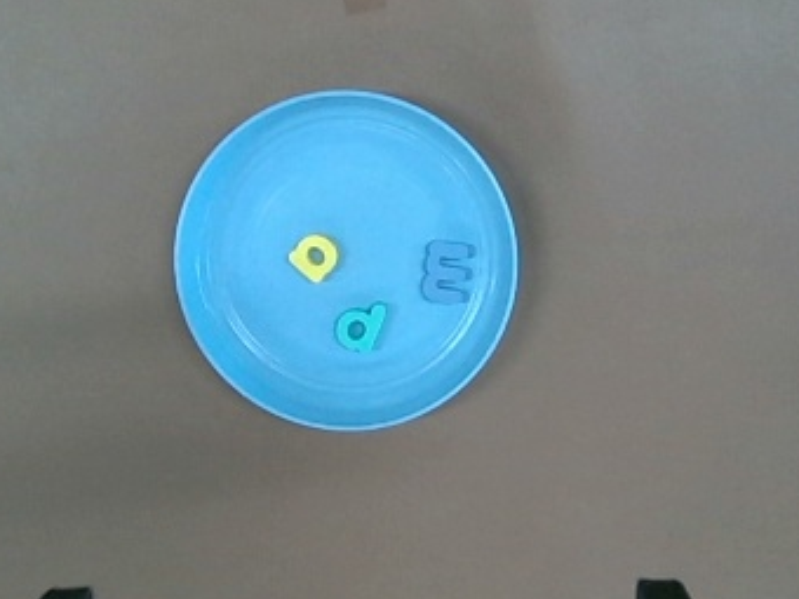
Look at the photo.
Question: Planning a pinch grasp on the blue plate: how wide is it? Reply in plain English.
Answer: roughly 19.6 centimeters

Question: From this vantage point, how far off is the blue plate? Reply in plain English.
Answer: I'd estimate 54.1 centimeters.

